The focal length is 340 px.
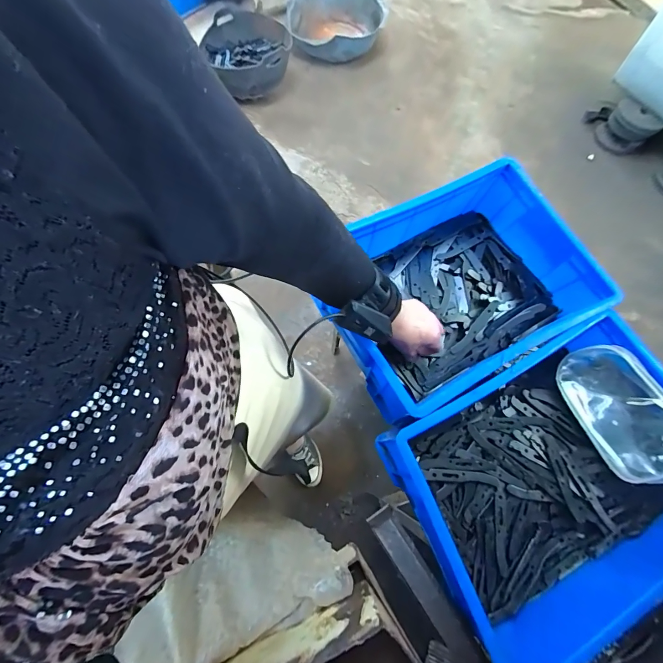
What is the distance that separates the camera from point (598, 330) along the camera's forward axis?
1.787 feet

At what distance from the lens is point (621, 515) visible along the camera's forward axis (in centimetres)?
49.6

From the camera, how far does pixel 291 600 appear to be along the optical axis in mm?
400

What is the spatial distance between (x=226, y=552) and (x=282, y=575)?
8.9 cm

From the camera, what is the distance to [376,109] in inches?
63.90

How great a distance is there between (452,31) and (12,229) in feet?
8.24

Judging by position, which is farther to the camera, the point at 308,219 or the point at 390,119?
the point at 390,119

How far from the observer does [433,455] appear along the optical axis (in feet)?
1.71

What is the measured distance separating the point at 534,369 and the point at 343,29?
2.02 metres

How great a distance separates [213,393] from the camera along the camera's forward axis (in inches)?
7.75

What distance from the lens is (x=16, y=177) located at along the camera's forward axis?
91 mm

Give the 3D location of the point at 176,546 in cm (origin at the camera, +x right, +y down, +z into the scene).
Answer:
(-7.8, 10.8, 17.3)

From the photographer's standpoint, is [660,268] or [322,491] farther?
[660,268]

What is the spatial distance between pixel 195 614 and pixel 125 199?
498mm

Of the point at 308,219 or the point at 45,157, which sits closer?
the point at 45,157

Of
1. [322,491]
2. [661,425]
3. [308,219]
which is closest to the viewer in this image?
[308,219]

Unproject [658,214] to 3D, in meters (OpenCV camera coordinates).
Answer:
(1.442, -0.516, 1.514)

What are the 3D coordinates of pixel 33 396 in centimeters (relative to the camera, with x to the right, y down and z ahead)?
(-9.6, 2.1, 11.1)

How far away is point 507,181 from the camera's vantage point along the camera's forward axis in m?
0.60

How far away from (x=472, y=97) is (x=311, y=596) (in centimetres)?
215.6

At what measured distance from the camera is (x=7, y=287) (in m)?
0.10

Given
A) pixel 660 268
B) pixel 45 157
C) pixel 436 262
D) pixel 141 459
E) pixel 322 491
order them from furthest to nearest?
pixel 660 268, pixel 322 491, pixel 436 262, pixel 141 459, pixel 45 157

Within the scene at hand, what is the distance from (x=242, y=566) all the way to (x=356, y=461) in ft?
2.44
